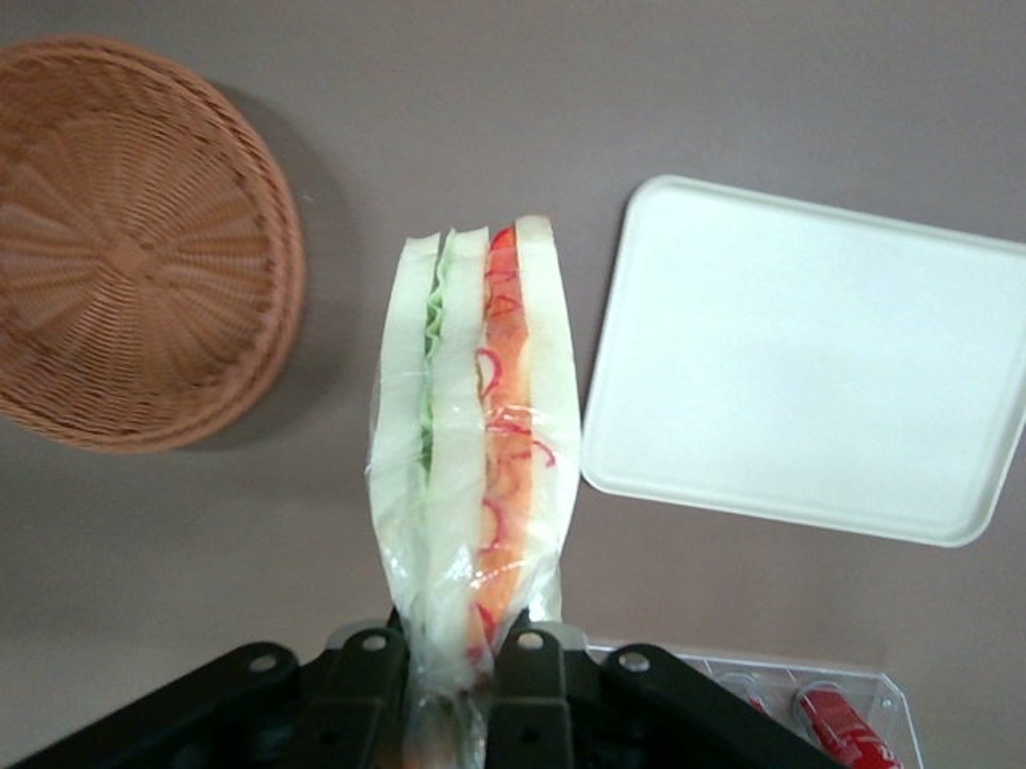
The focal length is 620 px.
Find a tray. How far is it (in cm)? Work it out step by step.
Position in the image: (819, 361)
Edge pixels: (785, 521), (845, 209)
Apparent size = sqrt((845 - 785)^2 + (521 - 209)^2) = 318 px
Real size ≈ 27.0 cm
Depth = focal length * real size / apparent size = 620 * 27.0 / 318 = 52.6 cm
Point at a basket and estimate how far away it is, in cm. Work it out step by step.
Position in the image: (129, 241)
Edge pixels: (153, 56), (153, 450)
Apparent size = 450 - 56 = 394 px
Real size ≈ 27.9 cm
Depth = focal length * real size / apparent size = 620 * 27.9 / 394 = 43.9 cm
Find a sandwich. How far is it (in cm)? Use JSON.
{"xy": [478, 433], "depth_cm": 13.7}
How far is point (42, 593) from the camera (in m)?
0.556
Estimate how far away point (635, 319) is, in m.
0.515
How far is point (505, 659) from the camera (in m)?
0.111
